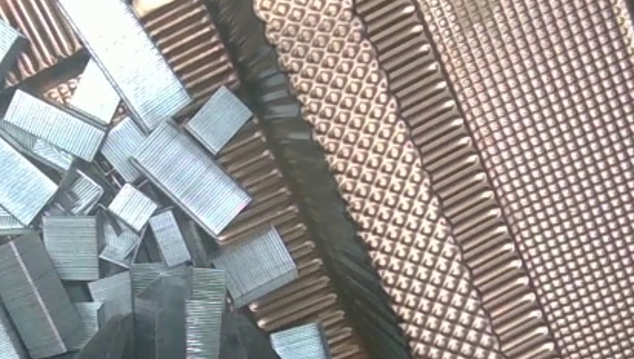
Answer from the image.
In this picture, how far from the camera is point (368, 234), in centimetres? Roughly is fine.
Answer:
11 centimetres
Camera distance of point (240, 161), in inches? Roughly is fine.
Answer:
6 inches
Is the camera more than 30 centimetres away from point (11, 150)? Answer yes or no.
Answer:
No
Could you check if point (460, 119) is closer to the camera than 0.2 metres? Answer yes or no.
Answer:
Yes
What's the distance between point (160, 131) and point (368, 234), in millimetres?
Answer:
54 millimetres
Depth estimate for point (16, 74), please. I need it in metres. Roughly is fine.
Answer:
0.14 metres
